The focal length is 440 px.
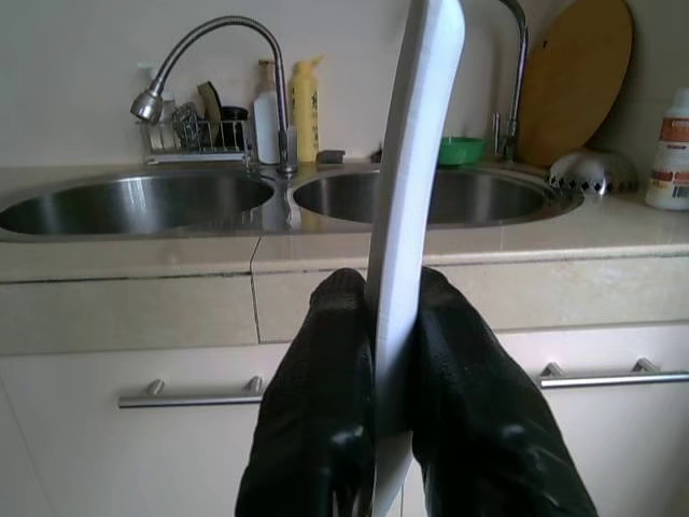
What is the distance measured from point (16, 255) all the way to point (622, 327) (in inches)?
22.34

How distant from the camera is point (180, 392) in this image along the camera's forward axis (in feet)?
1.365

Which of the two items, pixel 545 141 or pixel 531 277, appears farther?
pixel 545 141

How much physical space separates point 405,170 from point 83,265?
37.9cm

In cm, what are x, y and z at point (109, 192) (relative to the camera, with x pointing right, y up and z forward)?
(-40.9, 10.6, 75.6)

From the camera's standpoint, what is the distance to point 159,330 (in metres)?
0.384

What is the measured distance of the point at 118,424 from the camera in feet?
1.395

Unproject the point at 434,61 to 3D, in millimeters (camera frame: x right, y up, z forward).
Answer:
(14, 29, 67)

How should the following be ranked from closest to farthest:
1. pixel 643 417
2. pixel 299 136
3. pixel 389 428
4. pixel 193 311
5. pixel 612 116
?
pixel 389 428 → pixel 193 311 → pixel 643 417 → pixel 612 116 → pixel 299 136

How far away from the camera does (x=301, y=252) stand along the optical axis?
0.388m

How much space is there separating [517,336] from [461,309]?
1.245 ft

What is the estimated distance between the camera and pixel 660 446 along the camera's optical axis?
476mm

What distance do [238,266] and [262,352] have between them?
89 millimetres

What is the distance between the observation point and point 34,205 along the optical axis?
0.648 m

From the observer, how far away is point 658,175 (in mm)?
498

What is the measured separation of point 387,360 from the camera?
70 mm

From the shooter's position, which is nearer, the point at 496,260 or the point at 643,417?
the point at 496,260

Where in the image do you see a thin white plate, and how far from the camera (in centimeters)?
[420, 129], 6.8 centimeters
